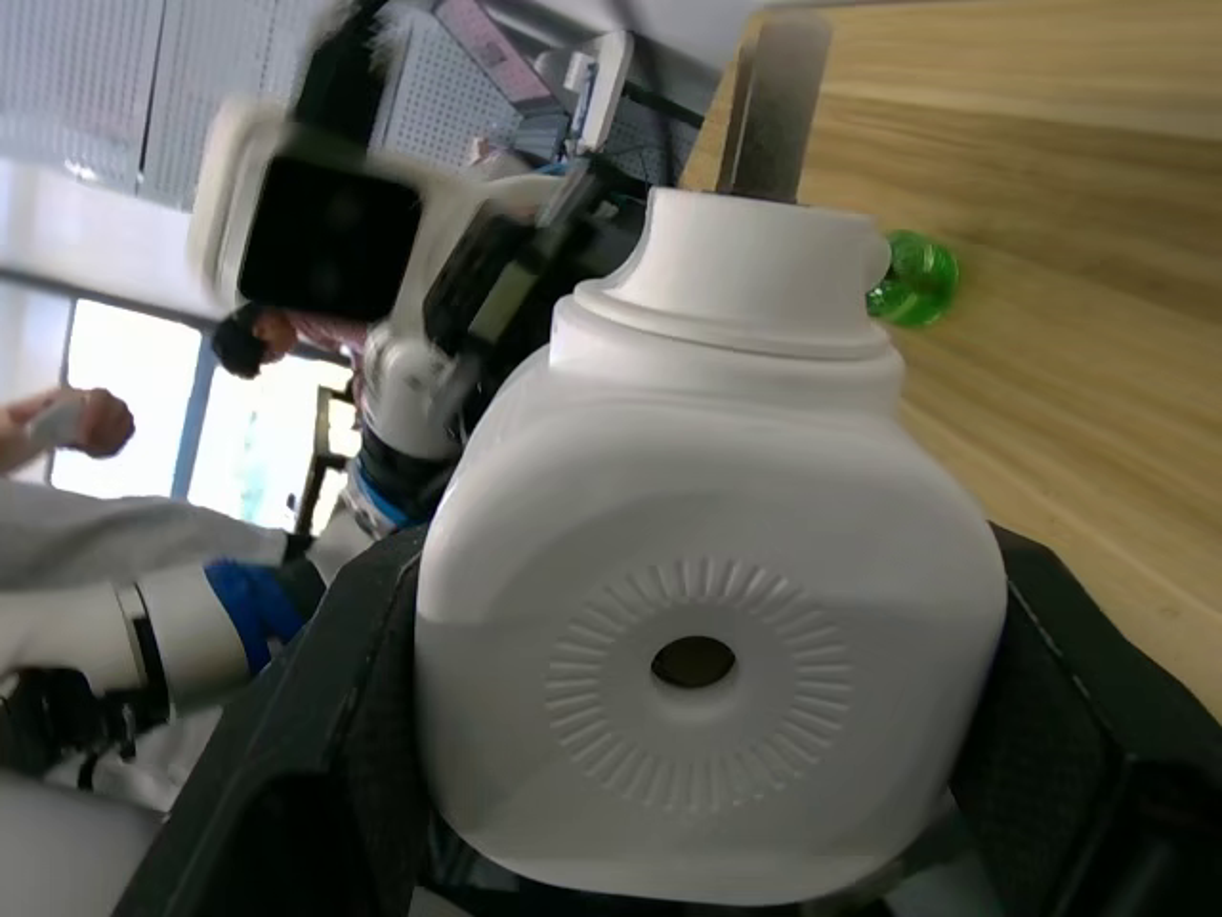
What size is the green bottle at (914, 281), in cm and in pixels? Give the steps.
Physical size ≈ 4.0 cm
Edges: (899, 326), (929, 241)
Size in the image = sqrt((929 - 899)^2 + (326 - 241)^2) = 90 px
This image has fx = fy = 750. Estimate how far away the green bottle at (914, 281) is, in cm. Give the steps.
Distance from the camera = focal length * physical size / size in the image = 750 * 4.0 / 90 = 33.3 cm
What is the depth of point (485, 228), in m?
0.171
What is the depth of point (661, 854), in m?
0.081
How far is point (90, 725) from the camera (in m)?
0.285
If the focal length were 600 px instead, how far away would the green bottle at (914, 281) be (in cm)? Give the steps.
Distance from the camera = focal length * physical size / size in the image = 600 * 4.0 / 90 = 26.7 cm
